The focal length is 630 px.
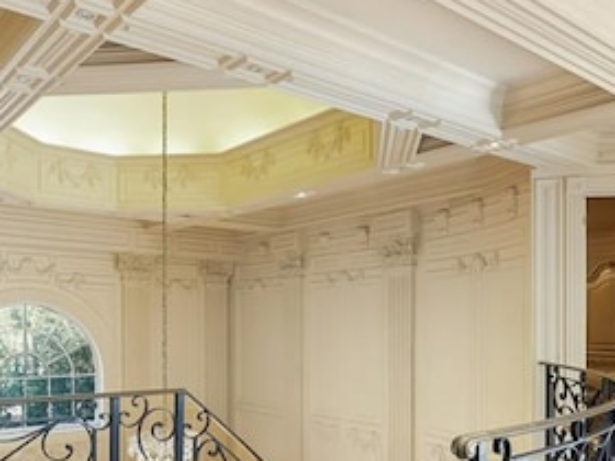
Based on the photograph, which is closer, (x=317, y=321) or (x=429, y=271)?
(x=429, y=271)

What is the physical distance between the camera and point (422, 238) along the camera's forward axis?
6.75 metres

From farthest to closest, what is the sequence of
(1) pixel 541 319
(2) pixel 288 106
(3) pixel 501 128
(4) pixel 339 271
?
(4) pixel 339 271
(2) pixel 288 106
(1) pixel 541 319
(3) pixel 501 128

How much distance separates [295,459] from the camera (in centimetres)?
773

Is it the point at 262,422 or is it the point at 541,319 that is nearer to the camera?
the point at 541,319

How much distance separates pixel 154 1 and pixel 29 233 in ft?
17.9

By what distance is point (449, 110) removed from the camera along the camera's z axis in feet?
12.9

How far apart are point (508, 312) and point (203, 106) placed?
3499mm

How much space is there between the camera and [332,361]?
7.50 meters

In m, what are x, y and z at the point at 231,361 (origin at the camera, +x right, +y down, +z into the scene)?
(-1.11, 1.93, 8.95)

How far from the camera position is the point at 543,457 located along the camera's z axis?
7.16 ft

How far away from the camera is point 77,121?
6.58m

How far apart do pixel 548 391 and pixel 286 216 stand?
431 cm

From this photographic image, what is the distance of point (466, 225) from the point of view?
20.5 ft

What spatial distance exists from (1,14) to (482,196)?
14.2 ft

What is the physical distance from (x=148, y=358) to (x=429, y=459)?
390 cm

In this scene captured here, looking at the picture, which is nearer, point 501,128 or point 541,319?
point 501,128

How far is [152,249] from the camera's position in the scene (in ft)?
27.2

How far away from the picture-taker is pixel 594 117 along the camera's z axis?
393 cm

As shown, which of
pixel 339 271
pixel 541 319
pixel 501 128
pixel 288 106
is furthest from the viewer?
pixel 339 271

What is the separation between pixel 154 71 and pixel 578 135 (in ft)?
10.5

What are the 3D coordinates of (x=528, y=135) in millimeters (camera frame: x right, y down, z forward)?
(1437, -595, 4249)

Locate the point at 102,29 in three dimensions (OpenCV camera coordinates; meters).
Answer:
(-0.89, -0.85, 2.85)
